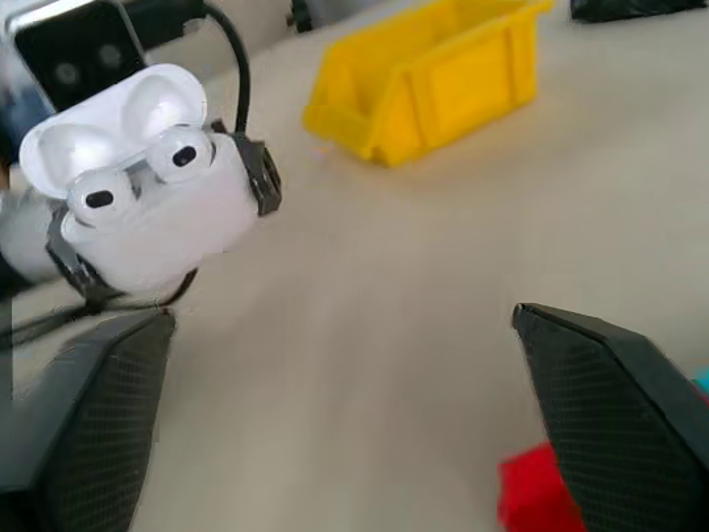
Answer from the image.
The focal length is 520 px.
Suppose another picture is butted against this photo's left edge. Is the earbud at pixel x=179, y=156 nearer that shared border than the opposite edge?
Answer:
yes
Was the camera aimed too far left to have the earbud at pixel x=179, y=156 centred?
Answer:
no
